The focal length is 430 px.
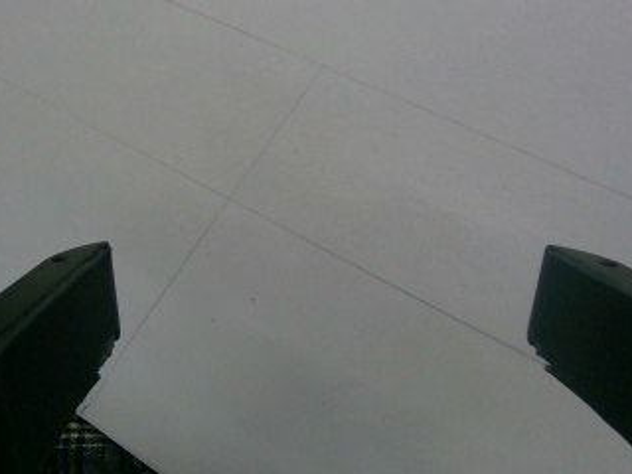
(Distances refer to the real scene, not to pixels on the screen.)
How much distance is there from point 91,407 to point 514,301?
0.18m

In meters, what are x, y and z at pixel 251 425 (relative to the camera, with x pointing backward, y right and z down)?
(-0.165, -0.025, 0.073)

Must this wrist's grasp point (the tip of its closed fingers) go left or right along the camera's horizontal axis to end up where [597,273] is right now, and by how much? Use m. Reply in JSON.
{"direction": "right", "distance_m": 0.052}

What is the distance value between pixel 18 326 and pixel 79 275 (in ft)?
0.06

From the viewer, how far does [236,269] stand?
18.8 centimetres

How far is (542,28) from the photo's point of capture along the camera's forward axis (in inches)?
9.89

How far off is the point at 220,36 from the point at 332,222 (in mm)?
128

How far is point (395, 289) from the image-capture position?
0.19m

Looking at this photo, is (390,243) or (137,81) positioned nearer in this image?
(390,243)

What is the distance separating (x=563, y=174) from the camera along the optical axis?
0.22m

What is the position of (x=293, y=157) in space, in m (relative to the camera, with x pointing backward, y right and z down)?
(-0.210, -0.012, -0.039)

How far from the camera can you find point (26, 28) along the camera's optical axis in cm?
23.3

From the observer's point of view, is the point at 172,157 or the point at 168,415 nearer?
the point at 168,415

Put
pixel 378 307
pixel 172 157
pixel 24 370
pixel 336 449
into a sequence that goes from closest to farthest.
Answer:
1. pixel 24 370
2. pixel 336 449
3. pixel 378 307
4. pixel 172 157

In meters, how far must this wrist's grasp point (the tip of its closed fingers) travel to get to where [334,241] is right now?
0.08

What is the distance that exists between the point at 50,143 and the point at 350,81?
6.22 inches

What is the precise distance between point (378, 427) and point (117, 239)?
0.14 m

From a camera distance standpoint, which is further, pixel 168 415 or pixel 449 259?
pixel 449 259

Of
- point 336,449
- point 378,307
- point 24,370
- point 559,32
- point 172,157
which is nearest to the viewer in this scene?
point 24,370

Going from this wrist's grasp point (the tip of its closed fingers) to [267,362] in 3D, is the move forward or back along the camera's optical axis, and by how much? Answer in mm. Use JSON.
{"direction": "forward", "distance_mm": 61}

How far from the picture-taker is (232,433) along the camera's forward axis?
0.535 ft

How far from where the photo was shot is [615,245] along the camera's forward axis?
203mm

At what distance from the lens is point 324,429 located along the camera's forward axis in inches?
6.54

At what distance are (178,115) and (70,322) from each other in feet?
0.54

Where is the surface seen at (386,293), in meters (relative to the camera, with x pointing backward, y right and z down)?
(-0.188, 0.030, 0.024)

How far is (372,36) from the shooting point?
0.24 m

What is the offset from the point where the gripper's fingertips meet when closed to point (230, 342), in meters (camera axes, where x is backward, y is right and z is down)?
(-0.063, -0.035, 0.037)
